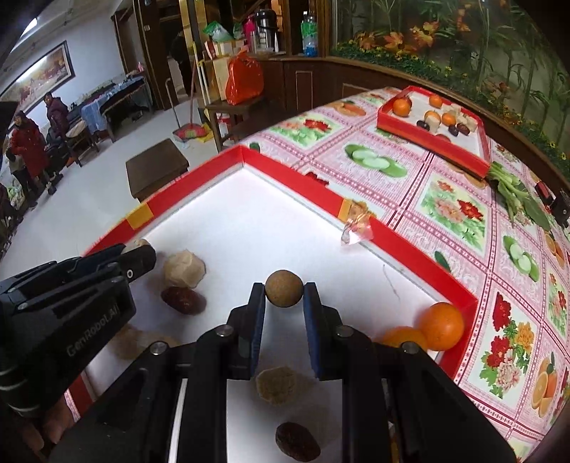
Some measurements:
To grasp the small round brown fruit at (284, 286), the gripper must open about 2 centimeters.
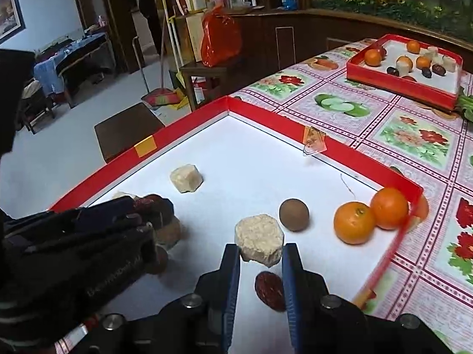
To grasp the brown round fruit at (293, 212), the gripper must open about 2 centimeters.
